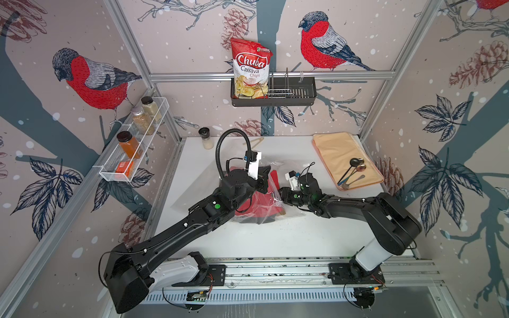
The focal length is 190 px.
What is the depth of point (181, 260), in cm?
60.1
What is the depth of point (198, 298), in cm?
72.4
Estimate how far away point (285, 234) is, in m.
0.862
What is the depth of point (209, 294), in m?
0.712
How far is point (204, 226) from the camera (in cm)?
49.0
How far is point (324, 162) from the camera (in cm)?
109.5
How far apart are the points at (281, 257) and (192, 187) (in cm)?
53.0
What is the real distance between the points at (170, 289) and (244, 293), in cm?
27.8
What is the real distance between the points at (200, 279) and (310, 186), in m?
0.499
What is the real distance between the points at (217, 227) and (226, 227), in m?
0.351
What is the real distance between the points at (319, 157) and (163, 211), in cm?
87.8
